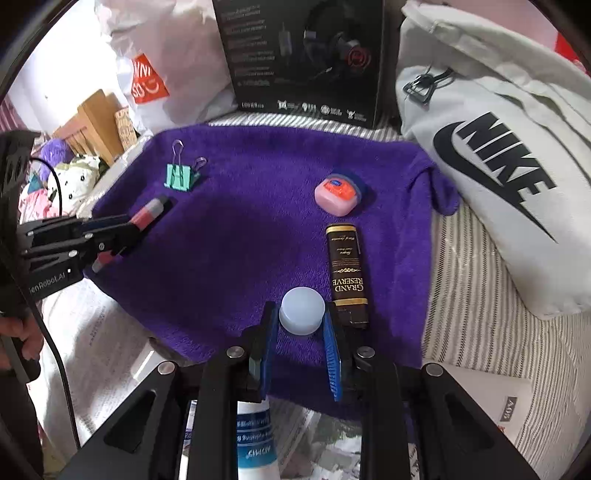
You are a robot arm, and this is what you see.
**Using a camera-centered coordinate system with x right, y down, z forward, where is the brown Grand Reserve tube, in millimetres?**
30, 23, 142

